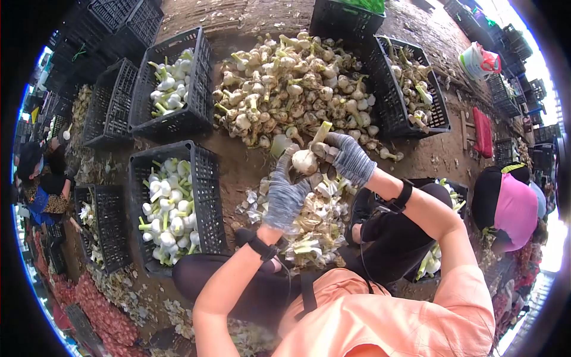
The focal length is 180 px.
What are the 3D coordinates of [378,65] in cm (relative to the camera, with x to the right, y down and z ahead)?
(38.2, -51.1, 61.9)

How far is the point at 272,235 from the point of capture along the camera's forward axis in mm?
308

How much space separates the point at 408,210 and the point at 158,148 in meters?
0.71

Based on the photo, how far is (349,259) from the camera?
1.698 feet

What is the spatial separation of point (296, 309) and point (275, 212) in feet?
0.86

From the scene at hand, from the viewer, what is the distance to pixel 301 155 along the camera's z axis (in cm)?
31.8

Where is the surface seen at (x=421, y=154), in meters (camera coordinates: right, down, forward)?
(0.712, -0.148, 0.810)

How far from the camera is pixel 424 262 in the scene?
0.52 m

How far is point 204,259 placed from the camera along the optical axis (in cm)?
31.8

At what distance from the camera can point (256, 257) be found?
0.29 metres

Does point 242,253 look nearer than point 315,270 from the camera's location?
Yes

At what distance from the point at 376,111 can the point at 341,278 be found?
72.9 centimetres

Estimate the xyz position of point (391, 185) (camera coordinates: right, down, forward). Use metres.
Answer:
(0.169, 0.007, 0.280)

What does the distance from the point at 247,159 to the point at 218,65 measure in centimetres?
52.8

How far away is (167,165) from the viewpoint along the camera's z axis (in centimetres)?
57.2

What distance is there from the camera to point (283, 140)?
66.4 centimetres

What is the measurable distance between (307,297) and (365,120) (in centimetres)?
67.7

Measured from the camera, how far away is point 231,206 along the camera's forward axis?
2.368 ft

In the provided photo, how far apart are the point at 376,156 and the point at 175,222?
84.5 centimetres
